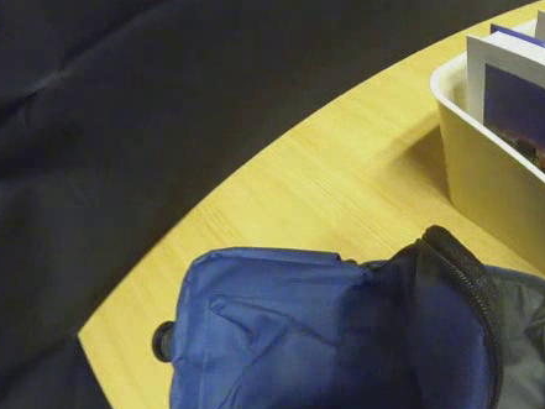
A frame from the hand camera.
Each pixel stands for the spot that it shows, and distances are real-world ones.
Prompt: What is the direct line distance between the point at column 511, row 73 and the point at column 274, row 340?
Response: ~31.0 cm.

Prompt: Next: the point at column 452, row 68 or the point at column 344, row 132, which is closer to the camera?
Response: The point at column 452, row 68.

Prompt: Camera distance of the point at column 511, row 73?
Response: ~23.5 cm.

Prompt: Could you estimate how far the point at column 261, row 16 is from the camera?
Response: ~39.2 cm.

